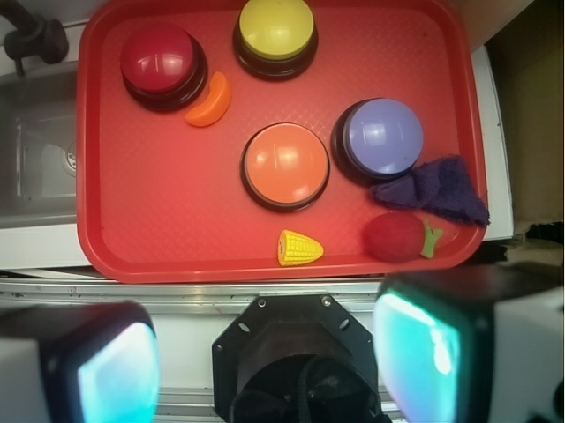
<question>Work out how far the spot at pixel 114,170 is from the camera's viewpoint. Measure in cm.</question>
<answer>29.1 centimetres.</answer>
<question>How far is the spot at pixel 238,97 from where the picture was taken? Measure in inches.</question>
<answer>11.6 inches.</answer>
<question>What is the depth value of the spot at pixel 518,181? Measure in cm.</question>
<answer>29.8 centimetres.</answer>
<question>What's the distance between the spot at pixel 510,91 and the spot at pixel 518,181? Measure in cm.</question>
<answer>10.0 centimetres.</answer>
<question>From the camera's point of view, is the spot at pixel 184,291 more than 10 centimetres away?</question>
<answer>Yes.</answer>
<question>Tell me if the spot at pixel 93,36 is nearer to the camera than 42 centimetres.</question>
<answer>Yes.</answer>
